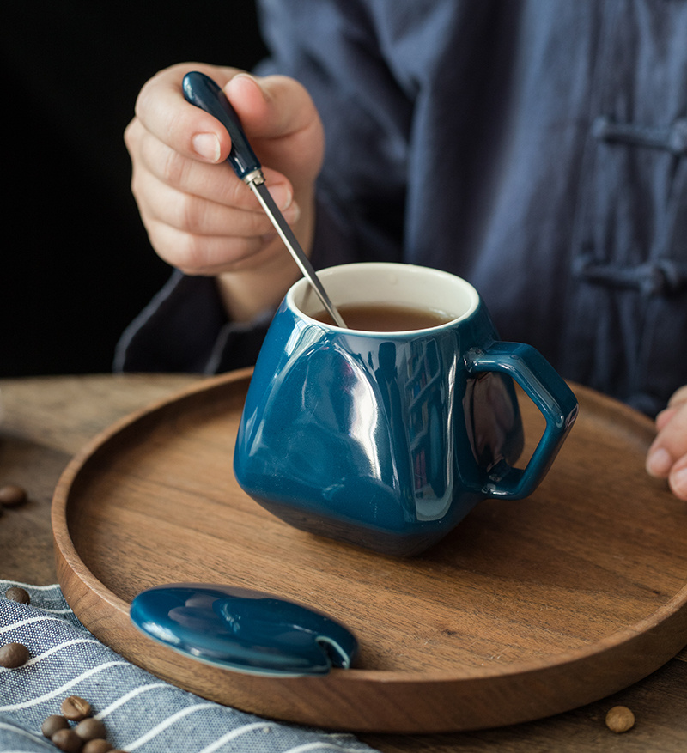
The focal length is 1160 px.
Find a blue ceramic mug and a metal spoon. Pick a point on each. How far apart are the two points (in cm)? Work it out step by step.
Blue ceramic mug: pixel (391, 412), depth ≈ 41.9 cm
Metal spoon: pixel (251, 172), depth ≈ 47.6 cm
Gap in the image plane ≈ 11.1 cm
Depth gap = 47.6 − 41.9 = 5.7 cm
Total distance = √(gap in the image plane² + depth gap²) = √(11.1² + 5.7²) = 12.5 cm
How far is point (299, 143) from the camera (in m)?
0.55
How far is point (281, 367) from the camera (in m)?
0.43
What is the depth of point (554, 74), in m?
0.65
